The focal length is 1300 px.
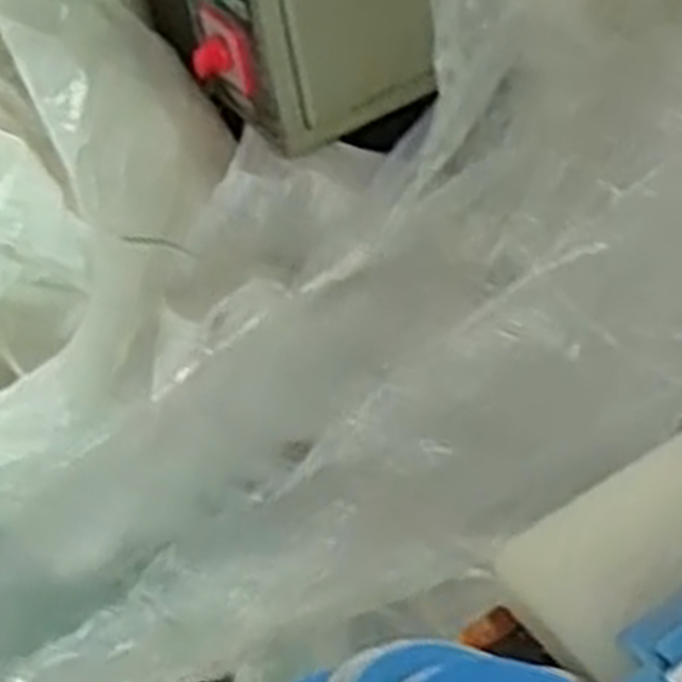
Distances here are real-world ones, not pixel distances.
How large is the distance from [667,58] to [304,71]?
0.550 meters

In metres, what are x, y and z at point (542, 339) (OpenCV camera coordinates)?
(0.091, -0.001, 0.583)

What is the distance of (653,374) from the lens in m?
0.589

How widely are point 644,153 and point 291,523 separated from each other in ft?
0.798

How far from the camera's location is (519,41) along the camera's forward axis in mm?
708

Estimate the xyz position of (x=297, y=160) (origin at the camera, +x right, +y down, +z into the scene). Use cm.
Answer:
(-3.6, -15.5, 116.3)

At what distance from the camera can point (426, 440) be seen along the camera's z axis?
24.09 inches

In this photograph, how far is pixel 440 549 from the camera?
63.0 centimetres

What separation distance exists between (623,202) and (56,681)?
37.5 cm

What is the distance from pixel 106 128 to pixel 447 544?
53.2 centimetres

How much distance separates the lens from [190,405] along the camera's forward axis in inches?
29.43

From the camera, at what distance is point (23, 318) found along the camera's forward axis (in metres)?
1.211

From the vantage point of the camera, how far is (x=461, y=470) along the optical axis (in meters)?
0.614

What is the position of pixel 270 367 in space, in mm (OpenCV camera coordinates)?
(-39, 16, 755)

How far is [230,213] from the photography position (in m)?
1.107

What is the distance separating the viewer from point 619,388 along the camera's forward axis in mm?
587

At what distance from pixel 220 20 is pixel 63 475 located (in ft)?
1.706

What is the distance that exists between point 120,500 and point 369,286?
0.612ft

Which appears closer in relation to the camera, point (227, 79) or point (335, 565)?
point (335, 565)
